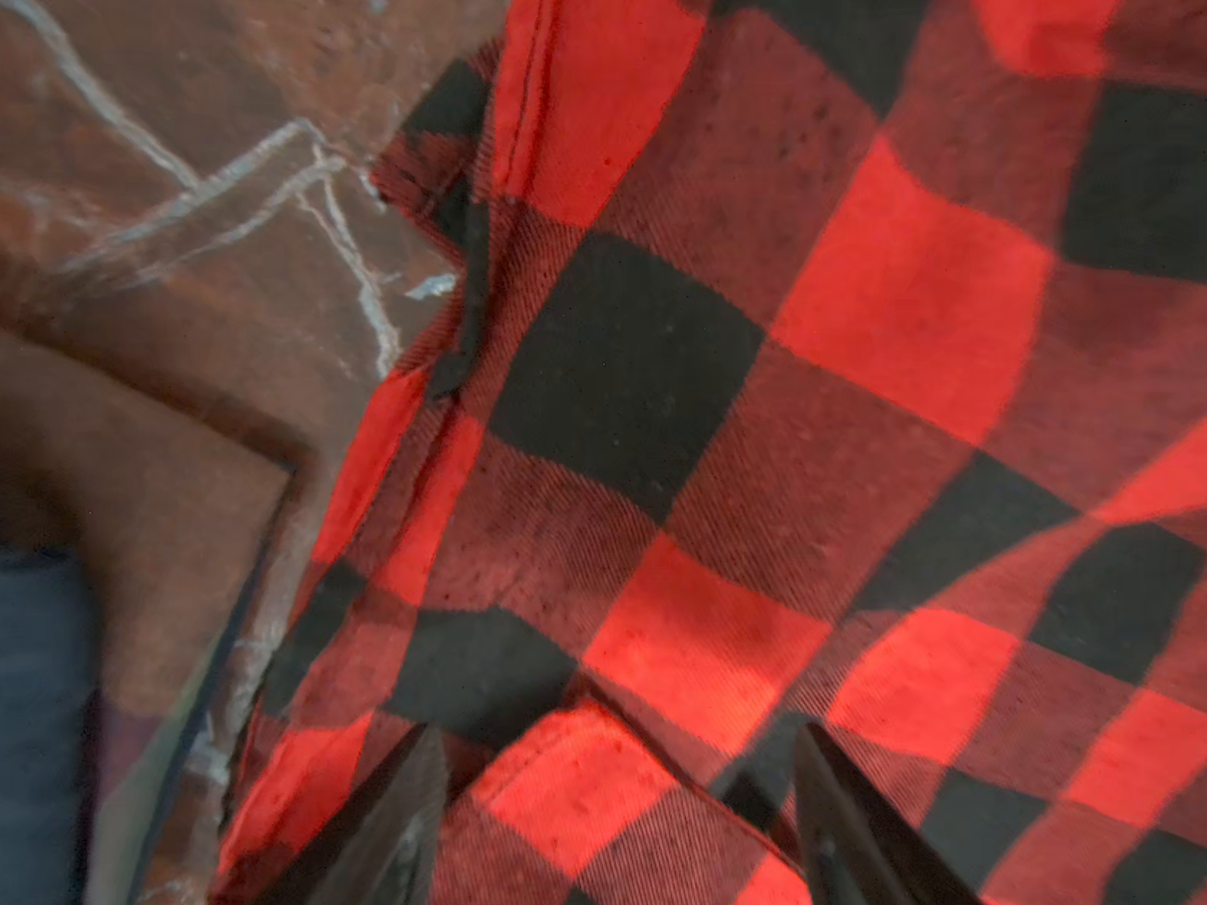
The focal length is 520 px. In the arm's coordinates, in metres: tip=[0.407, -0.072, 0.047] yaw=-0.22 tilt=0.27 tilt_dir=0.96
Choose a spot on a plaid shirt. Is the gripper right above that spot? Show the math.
Plaid shirt: pixel (867, 423)
Where the gripper would land: (603, 676)
Offset right in the picture ≈ 0.048 m
Offset up in the picture ≈ 0.055 m
Picture right, in the arm's axes = (cos(yaw), sin(yaw)) = (cos(-0.22), sin(-0.22)) = (0.976, -0.218)
Picture up, in the arm's axes = (-sin(yaw), cos(yaw)) = (0.218, 0.976)
Move = offset right × picture right + offset up × picture up = 0.048 × (0.976, -0.218) + 0.055 × (0.218, 0.976) = (0.059, 0.043) m
New position = tip + move = (0.407, -0.072) + (0.059, 0.043) = (0.466, -0.029) m
Length of the move = √(0.059² + 0.043²) = 0.073 m
Lined up (within 0.02 m)? 0.073 ≥ 0.02, so no
